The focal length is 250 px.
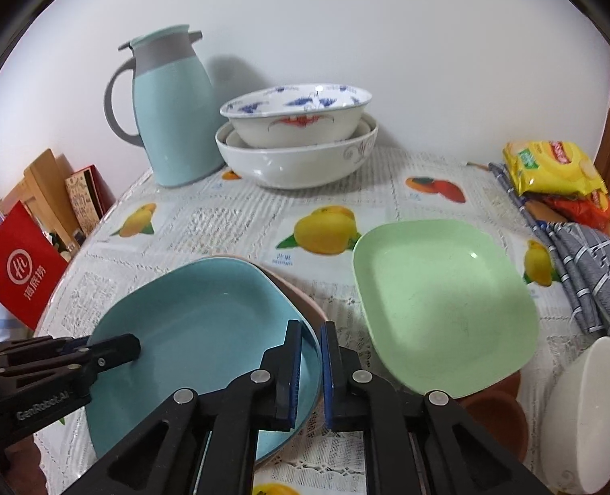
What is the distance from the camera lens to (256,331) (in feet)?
0.465

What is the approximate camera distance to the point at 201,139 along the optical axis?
30.2cm

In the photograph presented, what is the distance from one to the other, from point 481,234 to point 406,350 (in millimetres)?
128

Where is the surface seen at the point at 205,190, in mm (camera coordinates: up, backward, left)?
(78, -307, 133)

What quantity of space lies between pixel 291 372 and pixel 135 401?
129mm

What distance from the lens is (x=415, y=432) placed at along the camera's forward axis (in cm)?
5.7

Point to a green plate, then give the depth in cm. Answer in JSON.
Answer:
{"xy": [442, 305], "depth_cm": 16.8}

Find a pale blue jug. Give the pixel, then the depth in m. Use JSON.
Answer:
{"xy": [173, 112], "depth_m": 0.256}

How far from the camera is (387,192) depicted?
0.269 meters

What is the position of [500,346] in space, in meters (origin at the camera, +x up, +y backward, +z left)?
(-0.072, -0.134, -0.149)

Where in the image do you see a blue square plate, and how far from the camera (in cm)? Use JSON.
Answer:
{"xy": [201, 321], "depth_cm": 15.2}

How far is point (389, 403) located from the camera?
2.35 inches

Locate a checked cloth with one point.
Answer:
[587, 273]

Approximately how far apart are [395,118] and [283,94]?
181mm

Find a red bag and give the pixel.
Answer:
(20, 268)

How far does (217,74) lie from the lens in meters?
0.326

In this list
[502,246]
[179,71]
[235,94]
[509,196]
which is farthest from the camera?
[235,94]

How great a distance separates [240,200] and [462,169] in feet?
1.100

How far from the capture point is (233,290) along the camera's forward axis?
0.519 feet

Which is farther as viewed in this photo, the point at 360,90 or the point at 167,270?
the point at 360,90

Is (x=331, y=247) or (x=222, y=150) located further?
(x=222, y=150)

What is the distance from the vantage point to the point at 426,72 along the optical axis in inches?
10.99

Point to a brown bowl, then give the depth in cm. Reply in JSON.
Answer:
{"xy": [495, 413], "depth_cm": 9.0}
